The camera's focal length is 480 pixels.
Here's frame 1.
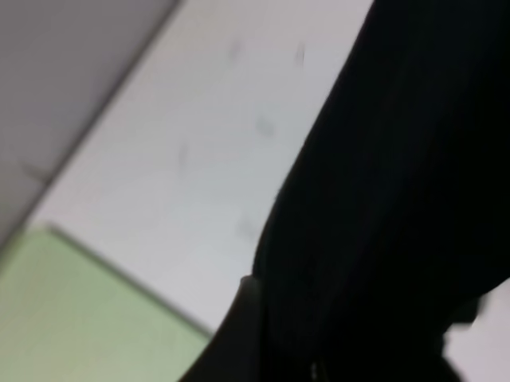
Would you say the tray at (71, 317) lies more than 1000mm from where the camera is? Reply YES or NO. NO
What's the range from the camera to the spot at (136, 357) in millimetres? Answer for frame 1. Approx. 538mm
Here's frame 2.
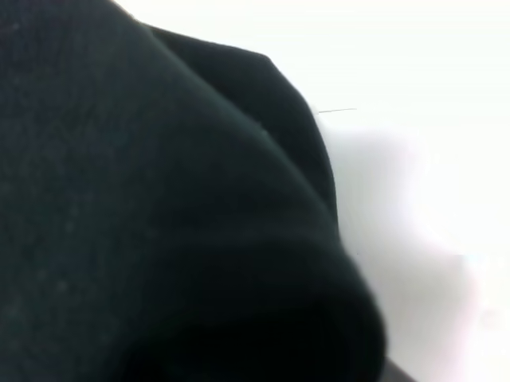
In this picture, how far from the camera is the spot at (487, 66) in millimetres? Approx. 280mm
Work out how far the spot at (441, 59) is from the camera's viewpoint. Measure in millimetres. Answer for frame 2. Approx. 273mm
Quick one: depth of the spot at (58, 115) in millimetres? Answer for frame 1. Approx. 597mm
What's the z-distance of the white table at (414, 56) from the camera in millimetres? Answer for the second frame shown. Approx. 270mm
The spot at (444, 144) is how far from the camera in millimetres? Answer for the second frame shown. Approx. 260mm
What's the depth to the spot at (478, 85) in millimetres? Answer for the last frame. Approx. 275mm
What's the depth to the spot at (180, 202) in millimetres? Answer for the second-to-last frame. Approx. 579mm
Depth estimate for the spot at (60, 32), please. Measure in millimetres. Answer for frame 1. Approx. 547mm
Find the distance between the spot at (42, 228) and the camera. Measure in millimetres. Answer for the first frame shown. Approx. 627mm
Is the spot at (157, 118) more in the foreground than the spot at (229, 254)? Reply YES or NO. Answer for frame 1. NO
